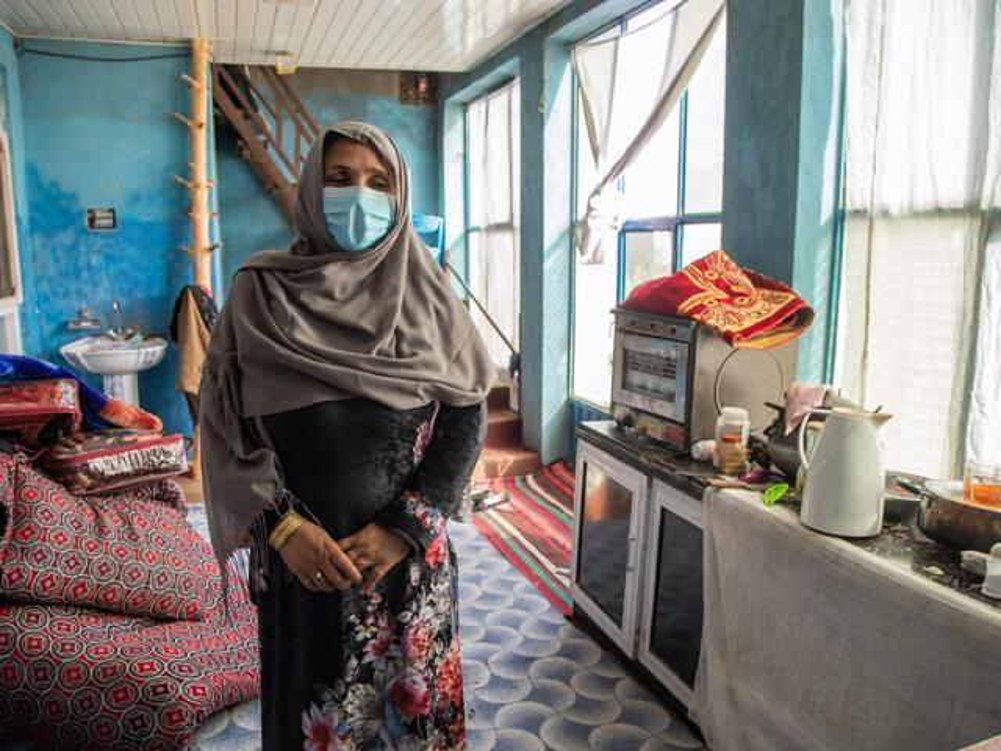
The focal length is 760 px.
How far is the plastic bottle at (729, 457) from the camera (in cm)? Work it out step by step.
Endpoints: (731, 433), (731, 476)
Real size ≈ 11.5 cm
Size in the image = 476 − 433 = 43 px
Depth = focal length × real size / size in the image = 760 × 11.5 / 43 = 203.3 cm
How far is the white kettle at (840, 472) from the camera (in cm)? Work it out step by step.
Endpoints: (845, 408), (845, 538)
Real size ≈ 26.3 cm
Size in the image = 538 − 408 = 130 px
Depth = focal length × real size / size in the image = 760 × 26.3 / 130 = 153.8 cm
